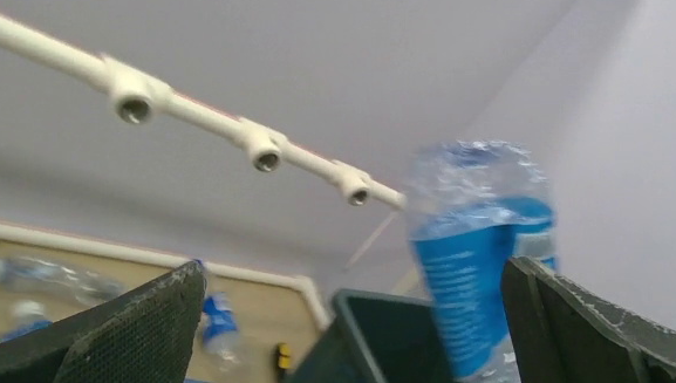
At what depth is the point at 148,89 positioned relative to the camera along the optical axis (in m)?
0.479

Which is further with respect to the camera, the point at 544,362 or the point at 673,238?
the point at 673,238

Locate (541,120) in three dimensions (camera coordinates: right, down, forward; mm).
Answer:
(381, -133, 906)

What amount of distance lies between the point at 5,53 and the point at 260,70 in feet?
1.027

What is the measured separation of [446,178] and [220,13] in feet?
1.812

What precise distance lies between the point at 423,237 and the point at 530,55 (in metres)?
0.854

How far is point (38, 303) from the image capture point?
2.212ft

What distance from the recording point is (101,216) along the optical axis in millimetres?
838

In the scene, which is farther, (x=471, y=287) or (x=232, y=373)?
(x=232, y=373)

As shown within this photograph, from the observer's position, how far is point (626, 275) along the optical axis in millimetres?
739

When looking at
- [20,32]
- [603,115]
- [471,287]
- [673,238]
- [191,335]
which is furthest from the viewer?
[603,115]

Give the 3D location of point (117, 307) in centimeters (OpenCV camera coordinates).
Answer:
(-4.4, 2.3, 10.7)

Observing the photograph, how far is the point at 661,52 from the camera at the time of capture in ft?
2.509

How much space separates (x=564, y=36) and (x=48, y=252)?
3.068 feet

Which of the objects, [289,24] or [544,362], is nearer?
[544,362]

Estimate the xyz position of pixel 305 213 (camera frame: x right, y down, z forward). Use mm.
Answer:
(-62, 44, 1021)

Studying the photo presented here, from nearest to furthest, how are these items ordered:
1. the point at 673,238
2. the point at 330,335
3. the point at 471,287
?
the point at 471,287
the point at 330,335
the point at 673,238

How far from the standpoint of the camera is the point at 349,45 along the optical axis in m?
0.804

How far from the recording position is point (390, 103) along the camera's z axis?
0.921 m

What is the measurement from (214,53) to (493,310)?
610 millimetres

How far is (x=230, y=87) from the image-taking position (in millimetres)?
773

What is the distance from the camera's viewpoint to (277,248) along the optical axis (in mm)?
1056

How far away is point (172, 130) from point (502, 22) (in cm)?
60.1
